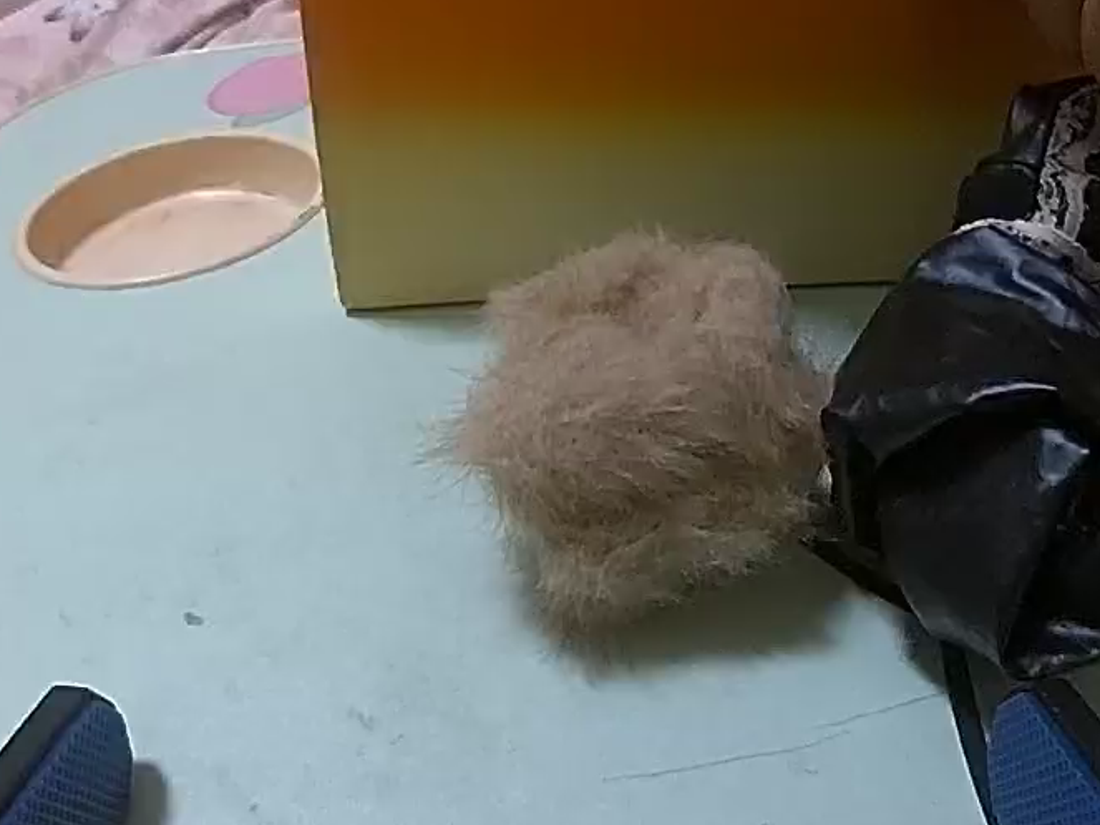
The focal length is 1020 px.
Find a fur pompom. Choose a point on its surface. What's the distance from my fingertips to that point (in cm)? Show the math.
Where the fingertips would meet: pixel (556, 667), depth ≈ 13.1 cm
Fur pompom: pixel (637, 422), depth ≈ 11.6 cm
Forward = object depth - fingertip depth = 11.6 - 13.1 = -1.5 cm
Right of the fingertips ≈ 0.9 cm
Down from the fingertips ≈ -3.2 cm
Straight-line distance = √(forward² + right² + down²) = √((-1.5)² + 0.9² + (-3.2)²) = 3.6 cm
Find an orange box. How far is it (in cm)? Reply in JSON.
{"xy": [518, 100], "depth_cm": 16.7}
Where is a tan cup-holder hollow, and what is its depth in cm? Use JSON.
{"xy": [158, 213], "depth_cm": 24.9}
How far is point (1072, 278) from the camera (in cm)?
11.7
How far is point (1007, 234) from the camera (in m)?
0.125
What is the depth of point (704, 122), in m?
0.172
